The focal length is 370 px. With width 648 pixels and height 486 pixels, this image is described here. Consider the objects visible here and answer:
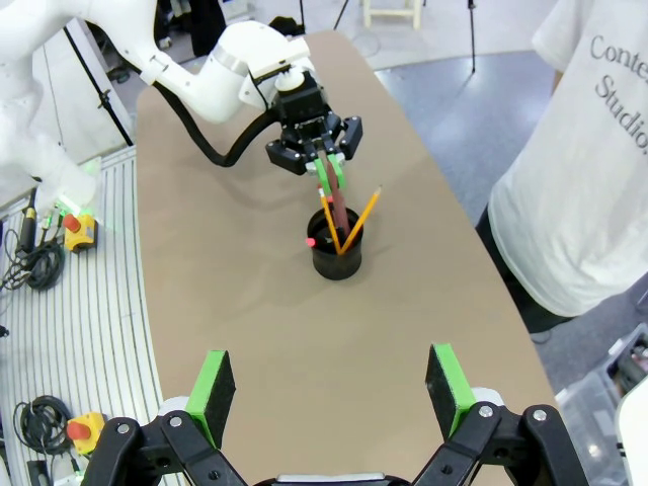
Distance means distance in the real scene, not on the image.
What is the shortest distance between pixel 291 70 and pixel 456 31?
2680mm

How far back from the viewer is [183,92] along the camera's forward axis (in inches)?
20.58

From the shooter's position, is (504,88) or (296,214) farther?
(504,88)

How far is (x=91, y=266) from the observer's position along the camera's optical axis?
80.3cm

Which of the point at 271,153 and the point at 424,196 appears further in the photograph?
the point at 424,196

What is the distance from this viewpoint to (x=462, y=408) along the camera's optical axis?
96mm

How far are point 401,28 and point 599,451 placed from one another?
115.42 inches

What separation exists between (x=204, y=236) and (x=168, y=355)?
227 mm

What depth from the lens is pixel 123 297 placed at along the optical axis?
76.0 centimetres

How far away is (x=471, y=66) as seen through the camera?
2.22 meters

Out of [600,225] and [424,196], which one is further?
[424,196]

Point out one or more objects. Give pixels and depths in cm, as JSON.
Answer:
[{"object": "yellow-orange pen", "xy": [359, 220], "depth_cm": 52.1}]

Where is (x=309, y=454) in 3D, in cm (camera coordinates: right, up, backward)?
(-2.2, -29.7, -48.7)

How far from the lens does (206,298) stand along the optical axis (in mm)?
605

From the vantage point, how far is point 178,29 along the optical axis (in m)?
2.63

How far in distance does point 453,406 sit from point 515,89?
2.64 m

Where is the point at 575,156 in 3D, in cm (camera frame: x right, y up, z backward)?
(37.6, 14.3, -44.9)

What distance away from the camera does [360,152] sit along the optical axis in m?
0.72
